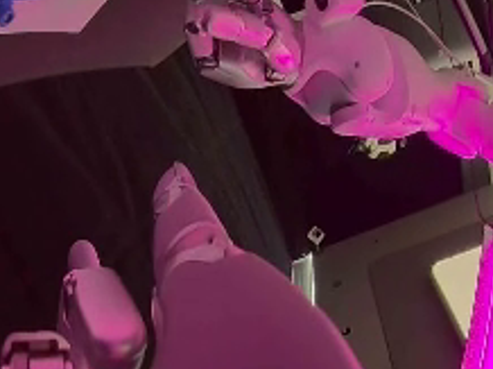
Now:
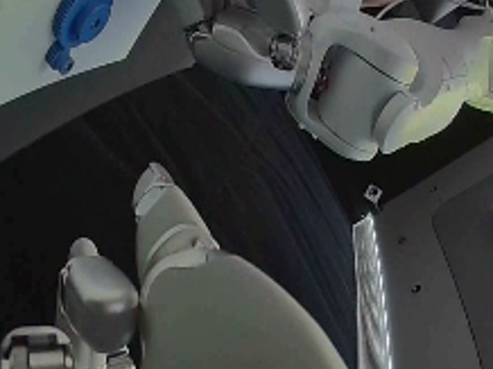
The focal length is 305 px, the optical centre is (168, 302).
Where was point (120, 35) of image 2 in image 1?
[74, 3]
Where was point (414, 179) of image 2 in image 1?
[358, 230]
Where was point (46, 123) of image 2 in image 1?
out of view
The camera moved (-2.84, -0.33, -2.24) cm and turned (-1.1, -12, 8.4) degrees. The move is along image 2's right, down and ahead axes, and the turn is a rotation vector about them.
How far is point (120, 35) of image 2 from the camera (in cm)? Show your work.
Match in image 1: (74, 3)
Lens distortion: too large to triangulate
Depth by eye ≈ 30.9 cm
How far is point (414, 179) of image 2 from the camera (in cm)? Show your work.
Match in image 1: (358, 230)
Lens distortion: too large to triangulate
Depth by eye ≈ 213.9 cm
